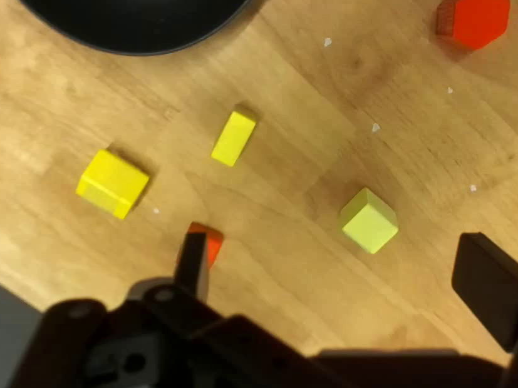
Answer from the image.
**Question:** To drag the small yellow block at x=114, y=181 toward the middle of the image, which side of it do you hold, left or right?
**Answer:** right

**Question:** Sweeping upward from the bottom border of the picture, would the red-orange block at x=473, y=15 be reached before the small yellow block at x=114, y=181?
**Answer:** no

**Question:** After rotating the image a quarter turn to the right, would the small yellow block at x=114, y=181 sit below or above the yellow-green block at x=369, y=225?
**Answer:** above

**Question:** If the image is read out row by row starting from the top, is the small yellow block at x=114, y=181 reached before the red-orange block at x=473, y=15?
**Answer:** no

